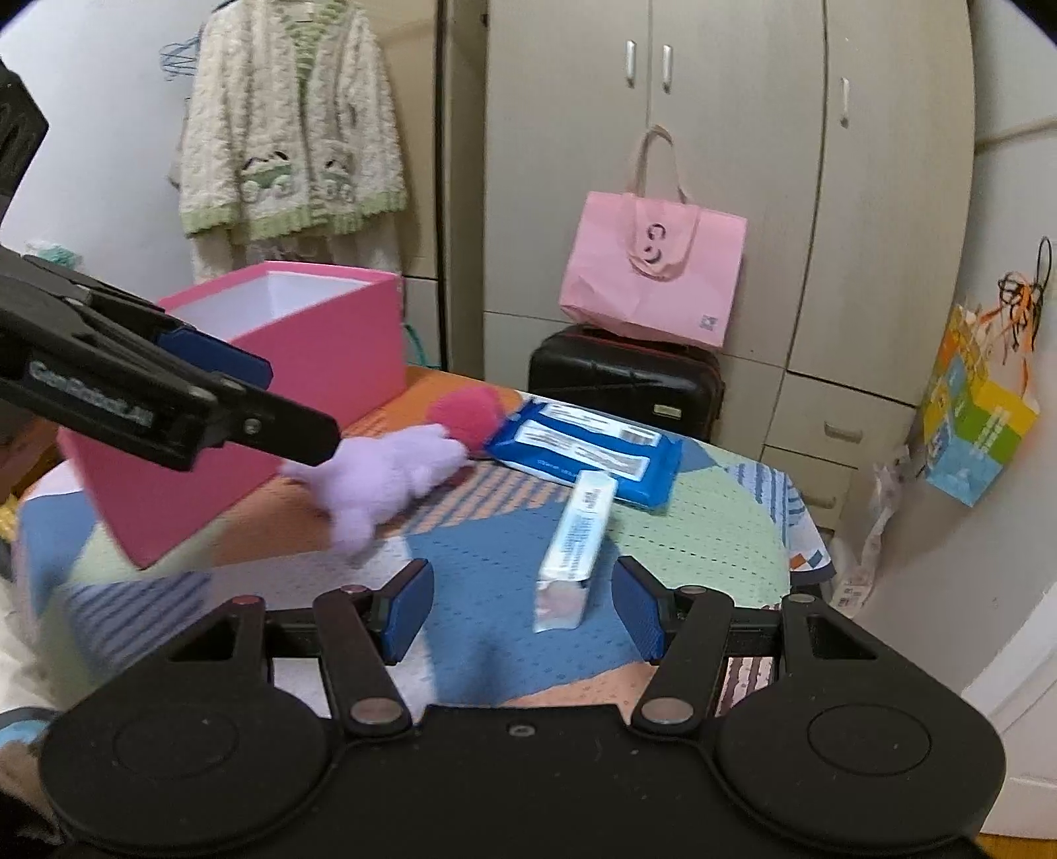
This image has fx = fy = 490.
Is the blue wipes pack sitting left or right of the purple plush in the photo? right
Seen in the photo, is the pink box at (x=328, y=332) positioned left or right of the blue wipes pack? left
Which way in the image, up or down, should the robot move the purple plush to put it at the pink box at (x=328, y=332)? up
